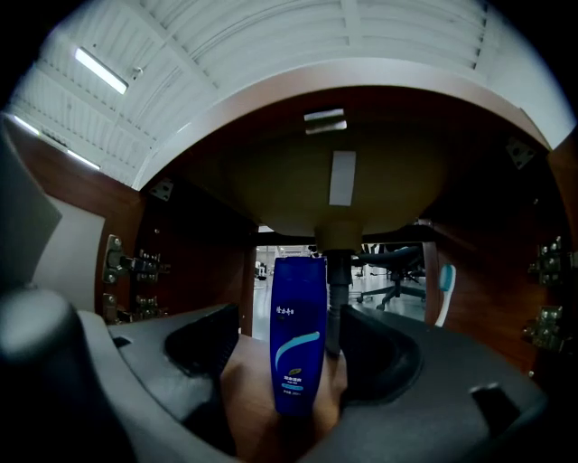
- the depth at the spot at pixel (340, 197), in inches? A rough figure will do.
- It's about 6 inches away.
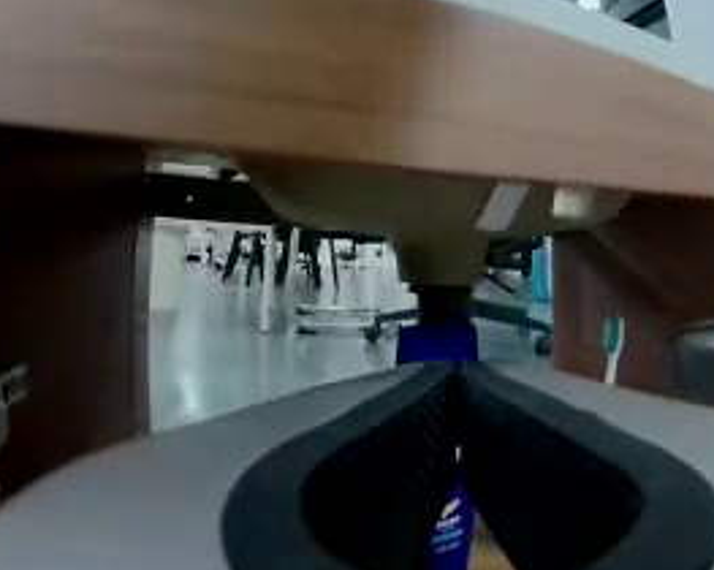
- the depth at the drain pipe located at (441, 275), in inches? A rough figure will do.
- It's about 13 inches away.
